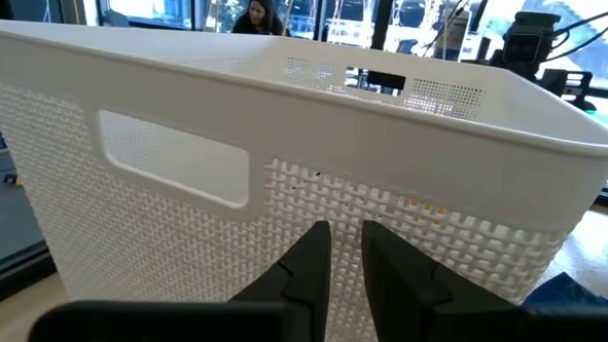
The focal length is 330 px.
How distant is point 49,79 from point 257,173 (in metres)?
0.105

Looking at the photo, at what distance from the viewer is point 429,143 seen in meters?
0.093

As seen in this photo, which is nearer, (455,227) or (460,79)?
(455,227)

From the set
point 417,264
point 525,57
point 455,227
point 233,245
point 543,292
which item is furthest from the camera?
point 525,57

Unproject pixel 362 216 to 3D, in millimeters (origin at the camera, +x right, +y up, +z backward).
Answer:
(20, -15, -111)

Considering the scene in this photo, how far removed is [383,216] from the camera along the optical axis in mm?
108

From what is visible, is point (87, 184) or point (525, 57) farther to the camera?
point (525, 57)

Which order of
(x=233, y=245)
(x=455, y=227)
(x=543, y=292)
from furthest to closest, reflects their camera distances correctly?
(x=543, y=292), (x=233, y=245), (x=455, y=227)

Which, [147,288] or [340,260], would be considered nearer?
[340,260]

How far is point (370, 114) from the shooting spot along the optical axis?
0.316ft

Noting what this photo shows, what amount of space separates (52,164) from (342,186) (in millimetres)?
154

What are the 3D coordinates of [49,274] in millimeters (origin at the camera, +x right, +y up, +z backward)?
(-233, -95, -302)

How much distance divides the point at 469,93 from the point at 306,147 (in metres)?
0.260

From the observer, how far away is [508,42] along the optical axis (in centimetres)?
51.6

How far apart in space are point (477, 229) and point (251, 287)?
0.234ft

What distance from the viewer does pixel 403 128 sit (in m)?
0.094

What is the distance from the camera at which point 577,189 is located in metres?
0.087

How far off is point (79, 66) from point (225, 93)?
2.76 inches

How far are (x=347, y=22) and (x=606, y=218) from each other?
9.508 feet

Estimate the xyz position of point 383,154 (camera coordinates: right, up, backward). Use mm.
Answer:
(24, 5, -99)

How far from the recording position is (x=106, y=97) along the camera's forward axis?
0.136 metres

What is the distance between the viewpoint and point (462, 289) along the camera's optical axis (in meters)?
0.062

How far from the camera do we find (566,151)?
0.082 meters
